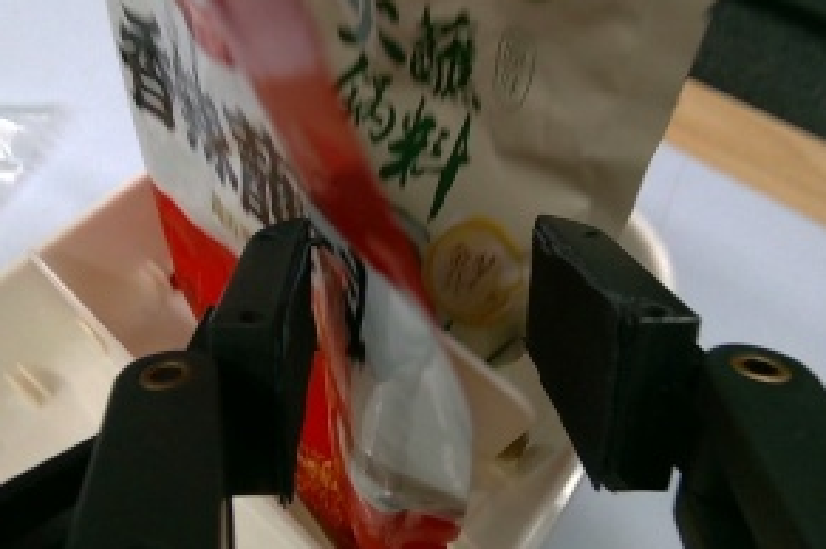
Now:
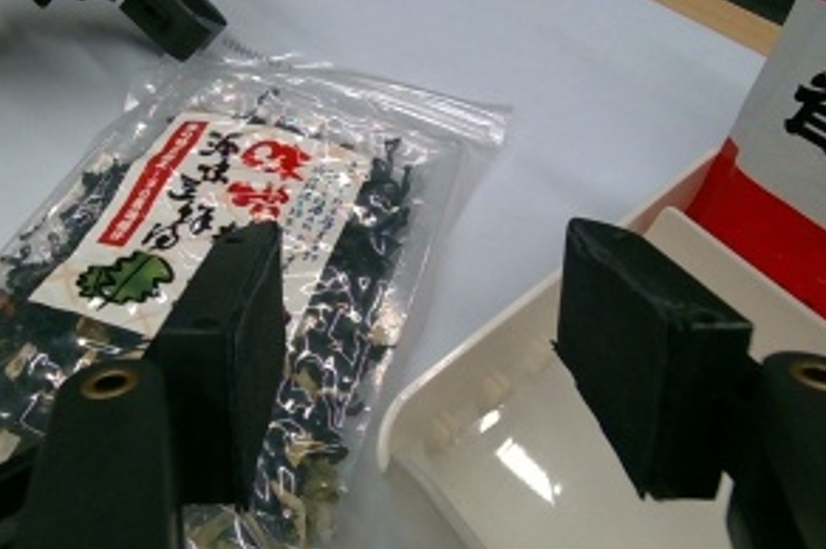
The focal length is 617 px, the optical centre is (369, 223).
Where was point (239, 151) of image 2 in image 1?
out of view
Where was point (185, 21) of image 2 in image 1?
out of view
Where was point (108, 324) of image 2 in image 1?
out of view
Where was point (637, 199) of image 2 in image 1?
hidden
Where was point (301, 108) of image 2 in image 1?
out of view
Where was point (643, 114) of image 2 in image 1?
hidden
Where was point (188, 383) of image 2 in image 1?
on the gripper
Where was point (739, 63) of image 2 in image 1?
hidden
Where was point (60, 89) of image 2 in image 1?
out of view
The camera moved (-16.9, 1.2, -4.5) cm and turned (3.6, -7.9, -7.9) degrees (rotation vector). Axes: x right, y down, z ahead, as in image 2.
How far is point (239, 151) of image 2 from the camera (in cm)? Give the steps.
Same point in image 1: out of view, so can't triangulate
Depth ≈ 28.6 cm
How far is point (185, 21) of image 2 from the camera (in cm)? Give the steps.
Same point in image 1: out of view, so can't triangulate
Depth ≈ 30.0 cm
